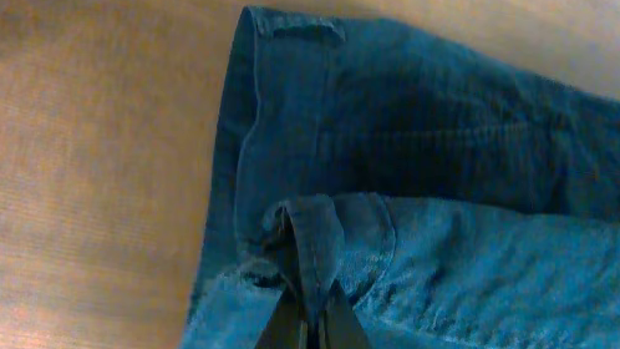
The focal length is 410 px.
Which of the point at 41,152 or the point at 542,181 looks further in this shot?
the point at 542,181

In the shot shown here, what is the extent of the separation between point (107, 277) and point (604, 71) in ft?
1.30

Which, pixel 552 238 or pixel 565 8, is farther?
pixel 565 8

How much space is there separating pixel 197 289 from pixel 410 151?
0.488 feet

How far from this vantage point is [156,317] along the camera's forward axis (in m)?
0.21

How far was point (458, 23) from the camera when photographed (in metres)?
0.29

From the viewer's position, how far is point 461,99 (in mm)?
269

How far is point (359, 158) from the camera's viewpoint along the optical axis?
0.24 meters

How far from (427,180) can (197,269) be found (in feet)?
0.48

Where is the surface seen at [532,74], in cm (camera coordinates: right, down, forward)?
(17.1, -7.7, 30.4)

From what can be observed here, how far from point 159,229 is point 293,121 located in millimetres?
93

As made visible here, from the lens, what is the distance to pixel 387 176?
24.7 cm

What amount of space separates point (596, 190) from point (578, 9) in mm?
155

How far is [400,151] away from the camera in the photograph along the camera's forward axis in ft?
0.83

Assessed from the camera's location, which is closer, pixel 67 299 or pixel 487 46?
pixel 67 299

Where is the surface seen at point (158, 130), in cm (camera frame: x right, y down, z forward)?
(-8.3, -2.5, 22.3)

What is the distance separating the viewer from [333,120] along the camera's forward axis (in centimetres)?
24.1

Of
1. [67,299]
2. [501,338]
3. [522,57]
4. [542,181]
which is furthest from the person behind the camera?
[522,57]

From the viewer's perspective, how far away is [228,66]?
9.26 inches

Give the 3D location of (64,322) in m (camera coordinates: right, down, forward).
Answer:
(-0.120, 0.072, 0.201)

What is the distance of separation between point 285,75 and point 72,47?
11.6cm

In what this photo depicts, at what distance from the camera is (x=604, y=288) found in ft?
0.77

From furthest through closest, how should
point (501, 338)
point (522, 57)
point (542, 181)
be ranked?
point (522, 57) → point (542, 181) → point (501, 338)
